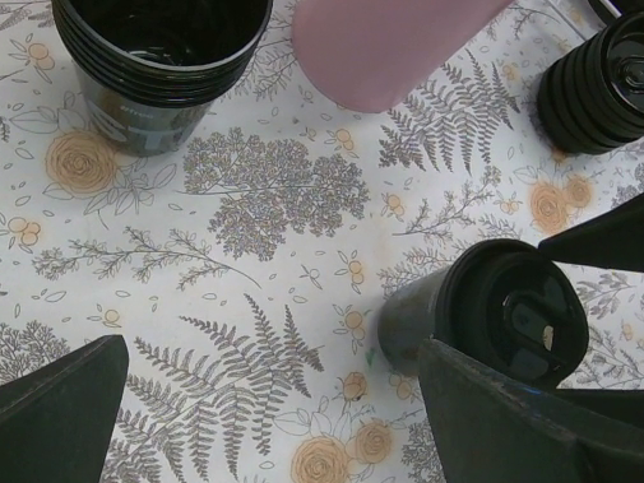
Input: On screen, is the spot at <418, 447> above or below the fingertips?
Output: below
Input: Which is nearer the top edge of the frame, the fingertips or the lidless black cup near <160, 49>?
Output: the lidless black cup near <160, 49>
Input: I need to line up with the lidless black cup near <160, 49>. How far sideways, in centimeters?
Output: left: 6.7
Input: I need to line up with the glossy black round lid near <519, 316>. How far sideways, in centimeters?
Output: right: 12.4
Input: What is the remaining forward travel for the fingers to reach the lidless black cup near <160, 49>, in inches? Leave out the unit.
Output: 8.3
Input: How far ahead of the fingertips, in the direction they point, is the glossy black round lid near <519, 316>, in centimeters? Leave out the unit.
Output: 7.0
